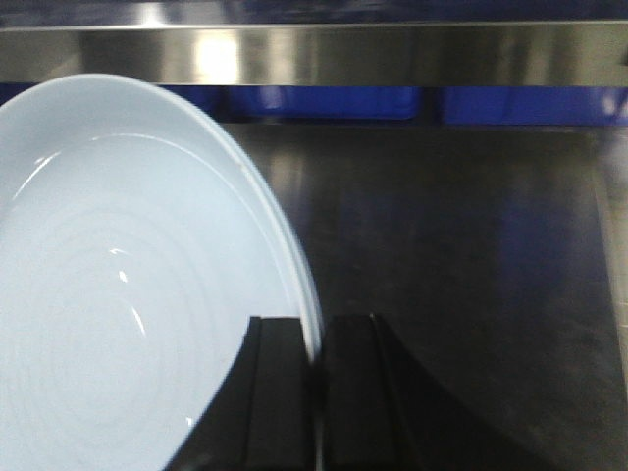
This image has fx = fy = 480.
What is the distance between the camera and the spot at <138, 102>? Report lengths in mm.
About 141 mm.
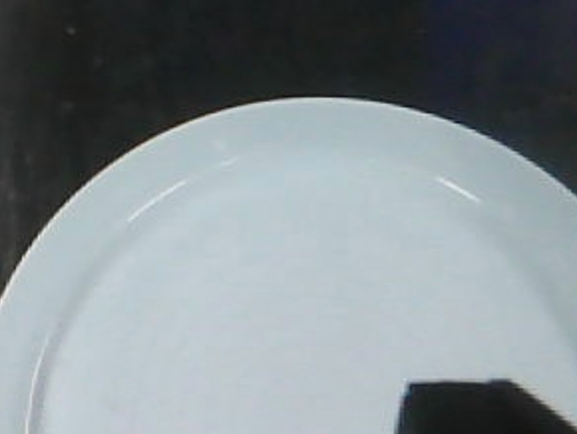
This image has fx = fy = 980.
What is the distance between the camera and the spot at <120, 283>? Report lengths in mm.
About 287 mm.
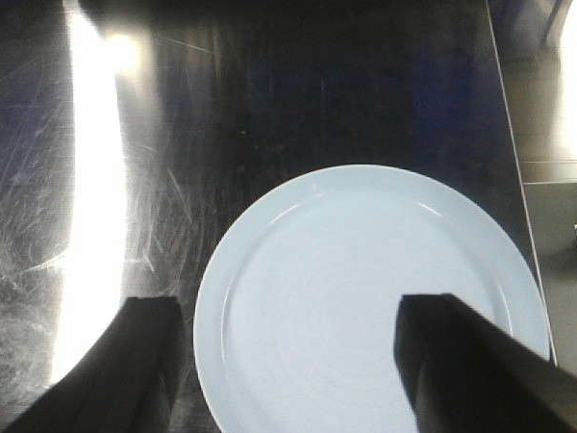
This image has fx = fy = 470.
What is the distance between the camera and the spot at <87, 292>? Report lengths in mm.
About 303 mm.
